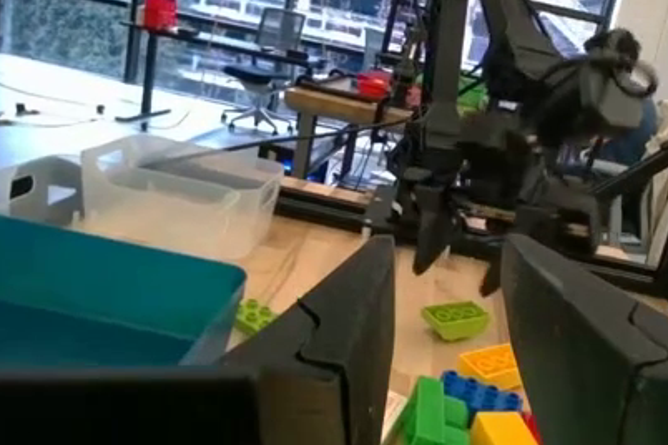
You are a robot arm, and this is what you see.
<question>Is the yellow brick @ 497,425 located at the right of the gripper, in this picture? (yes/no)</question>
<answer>Yes</answer>
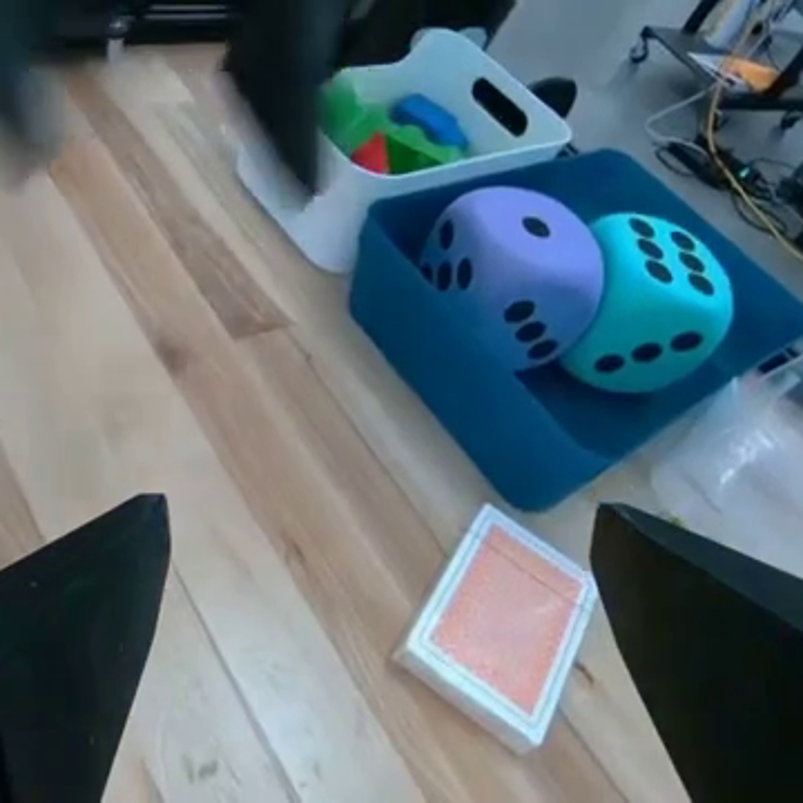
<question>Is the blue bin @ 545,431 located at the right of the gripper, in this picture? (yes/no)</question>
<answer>Yes</answer>
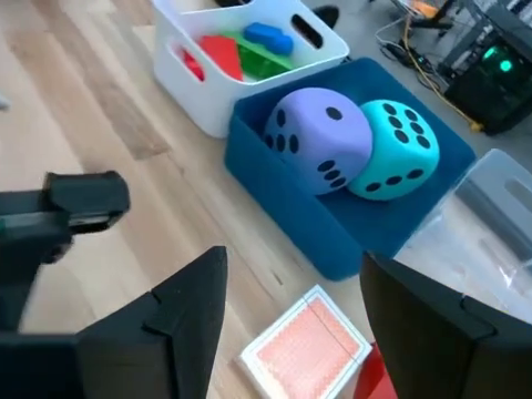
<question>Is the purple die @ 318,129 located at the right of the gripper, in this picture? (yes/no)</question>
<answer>Yes</answer>
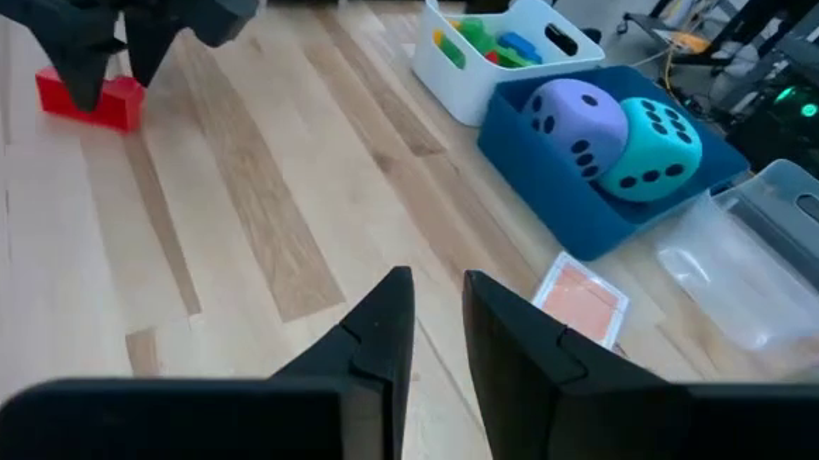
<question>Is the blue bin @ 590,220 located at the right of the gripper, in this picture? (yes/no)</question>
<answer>Yes</answer>
